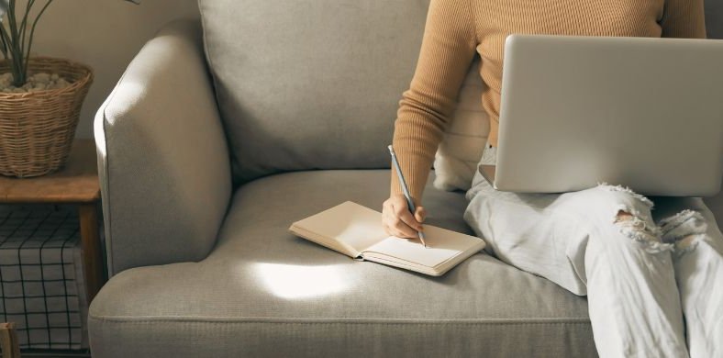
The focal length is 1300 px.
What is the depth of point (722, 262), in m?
1.778
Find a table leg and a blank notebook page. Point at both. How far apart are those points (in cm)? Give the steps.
Table leg: at (91, 249), depth ≈ 220.9 cm
Blank notebook page: at (430, 253), depth ≈ 196.0 cm
Difference in the image plane ≈ 56.2 cm
Depth difference = 220.9 − 196.0 = 24.9 cm
Straight-line distance = √(difference in the image plane² + depth difference²) = √(56.2² + 24.9²) = 61.5 cm
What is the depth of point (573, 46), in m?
1.820
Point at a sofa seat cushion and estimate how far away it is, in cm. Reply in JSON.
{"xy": [331, 291], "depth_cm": 189.4}
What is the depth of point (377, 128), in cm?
235.6
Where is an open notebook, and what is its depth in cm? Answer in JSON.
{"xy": [384, 247], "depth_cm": 198.1}
